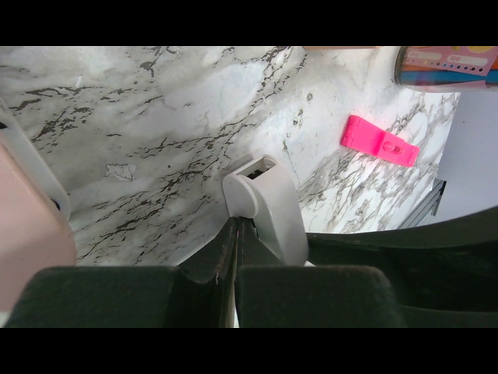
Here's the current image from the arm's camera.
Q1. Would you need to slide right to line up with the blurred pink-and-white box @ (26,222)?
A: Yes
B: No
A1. B

